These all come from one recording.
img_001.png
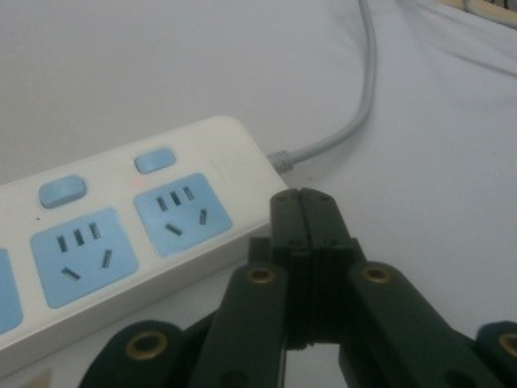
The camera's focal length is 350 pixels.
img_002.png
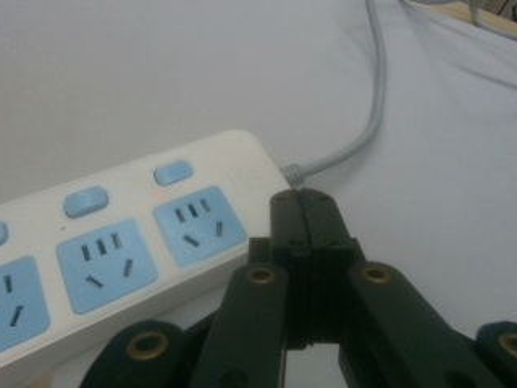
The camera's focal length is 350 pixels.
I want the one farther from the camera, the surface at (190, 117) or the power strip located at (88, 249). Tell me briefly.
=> That would be the surface at (190, 117).
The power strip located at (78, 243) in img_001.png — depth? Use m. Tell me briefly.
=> Looks like 0.144 m.
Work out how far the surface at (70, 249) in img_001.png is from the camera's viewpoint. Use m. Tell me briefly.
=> Around 0.142 m.
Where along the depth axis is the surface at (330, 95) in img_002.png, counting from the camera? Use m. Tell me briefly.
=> I'd estimate 0.268 m.
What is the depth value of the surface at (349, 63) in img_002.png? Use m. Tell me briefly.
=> 0.292 m from the camera.
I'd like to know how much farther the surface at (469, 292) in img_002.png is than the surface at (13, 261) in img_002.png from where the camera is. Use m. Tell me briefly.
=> Around 0.047 m deeper.
